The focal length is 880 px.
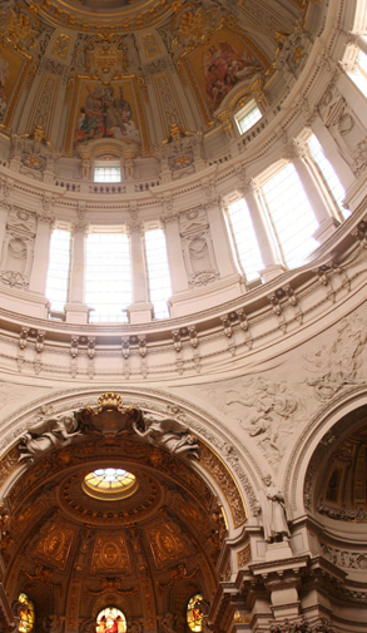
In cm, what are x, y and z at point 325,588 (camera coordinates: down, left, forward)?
(703, -364, 2291)

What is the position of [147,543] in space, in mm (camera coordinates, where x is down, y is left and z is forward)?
(8373, 1349, 32256)

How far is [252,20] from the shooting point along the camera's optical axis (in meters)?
33.1

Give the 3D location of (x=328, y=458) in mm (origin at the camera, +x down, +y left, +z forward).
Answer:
(3975, -4049, 24943)

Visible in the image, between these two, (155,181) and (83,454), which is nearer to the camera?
(83,454)

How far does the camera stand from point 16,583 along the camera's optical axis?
30142mm

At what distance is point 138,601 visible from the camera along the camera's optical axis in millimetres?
32720

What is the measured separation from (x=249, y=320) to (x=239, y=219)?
5134mm

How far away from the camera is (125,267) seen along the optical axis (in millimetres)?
31736

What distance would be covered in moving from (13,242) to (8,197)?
1947 mm

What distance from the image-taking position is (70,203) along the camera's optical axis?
108 ft

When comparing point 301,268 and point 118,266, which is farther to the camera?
point 118,266

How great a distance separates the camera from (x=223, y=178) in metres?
32.3

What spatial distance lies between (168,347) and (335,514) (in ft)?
23.8

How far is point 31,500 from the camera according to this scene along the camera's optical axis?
27833mm

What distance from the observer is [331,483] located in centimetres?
2541

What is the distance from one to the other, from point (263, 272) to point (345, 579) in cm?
975

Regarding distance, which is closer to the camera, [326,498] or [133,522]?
[326,498]

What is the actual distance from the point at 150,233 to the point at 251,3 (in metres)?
9.34

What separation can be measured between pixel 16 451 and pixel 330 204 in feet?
40.5

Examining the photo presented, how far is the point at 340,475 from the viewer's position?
25482 mm
